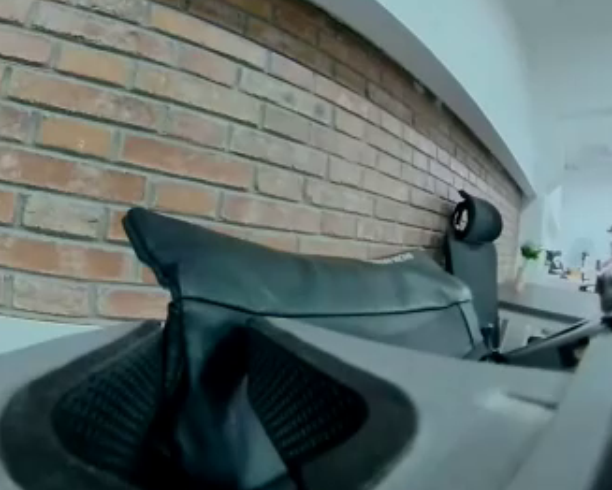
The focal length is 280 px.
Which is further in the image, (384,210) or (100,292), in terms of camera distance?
(384,210)

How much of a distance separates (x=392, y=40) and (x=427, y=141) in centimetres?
39.2

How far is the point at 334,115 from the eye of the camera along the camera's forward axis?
60.3cm

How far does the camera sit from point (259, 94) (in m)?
0.46

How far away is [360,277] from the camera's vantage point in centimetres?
17.0

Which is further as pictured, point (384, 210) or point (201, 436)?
point (384, 210)

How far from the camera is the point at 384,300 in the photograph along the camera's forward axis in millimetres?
177

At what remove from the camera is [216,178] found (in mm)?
434

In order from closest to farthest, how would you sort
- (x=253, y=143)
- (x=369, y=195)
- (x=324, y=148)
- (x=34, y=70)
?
(x=34, y=70)
(x=253, y=143)
(x=324, y=148)
(x=369, y=195)

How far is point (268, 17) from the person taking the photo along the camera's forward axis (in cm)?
45.2

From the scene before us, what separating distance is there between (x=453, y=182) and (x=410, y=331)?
42.53 inches

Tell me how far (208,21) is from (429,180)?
0.82 m

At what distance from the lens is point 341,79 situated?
1.996ft

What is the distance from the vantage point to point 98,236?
1.058 feet

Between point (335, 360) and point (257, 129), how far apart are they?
1.534 feet

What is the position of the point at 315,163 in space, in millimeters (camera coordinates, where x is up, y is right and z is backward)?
(166, 24, -580)

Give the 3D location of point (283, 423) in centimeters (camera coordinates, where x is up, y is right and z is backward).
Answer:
(-5.9, -0.4, -9.0)

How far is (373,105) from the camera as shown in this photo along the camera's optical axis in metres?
0.70

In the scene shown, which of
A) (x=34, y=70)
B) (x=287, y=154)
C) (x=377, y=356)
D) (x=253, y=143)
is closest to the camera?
(x=377, y=356)

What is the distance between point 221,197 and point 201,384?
1.279ft

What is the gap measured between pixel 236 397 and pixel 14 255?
379 mm

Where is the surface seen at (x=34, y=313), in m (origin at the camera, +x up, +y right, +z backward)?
(-0.119, -0.360, -0.276)

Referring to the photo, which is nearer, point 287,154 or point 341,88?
point 287,154
